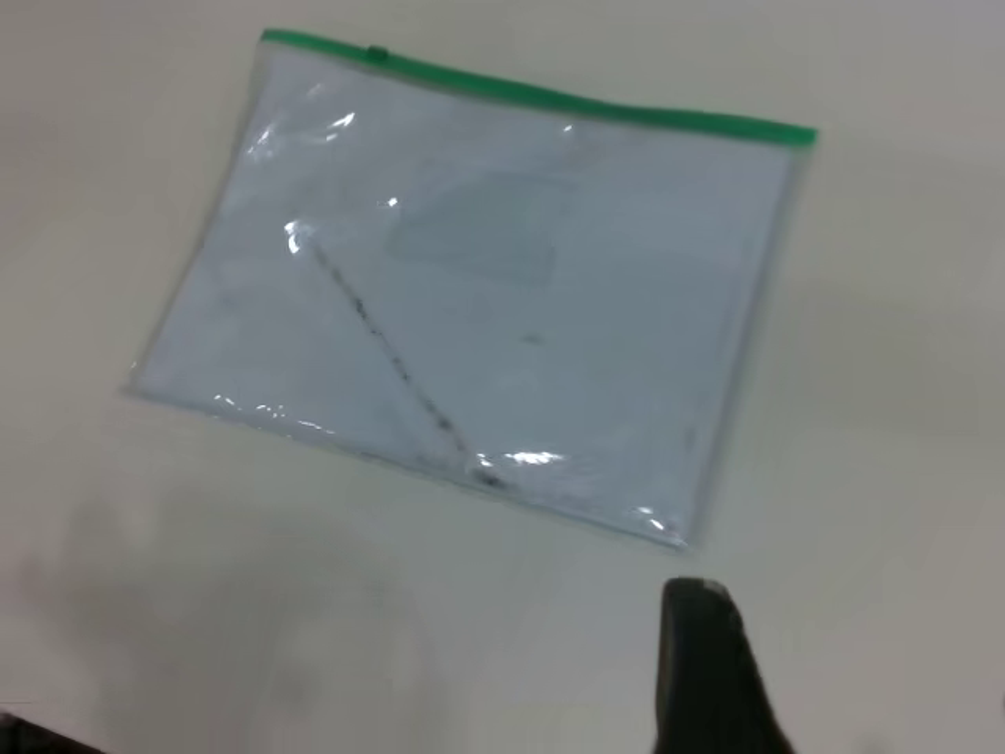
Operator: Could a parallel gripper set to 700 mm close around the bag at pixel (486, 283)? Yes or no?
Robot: Yes.
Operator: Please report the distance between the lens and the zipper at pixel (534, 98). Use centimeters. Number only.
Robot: 53.4
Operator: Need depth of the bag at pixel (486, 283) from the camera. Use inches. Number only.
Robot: 19.6
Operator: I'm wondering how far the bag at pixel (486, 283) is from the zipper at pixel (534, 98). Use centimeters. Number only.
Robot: 11.6
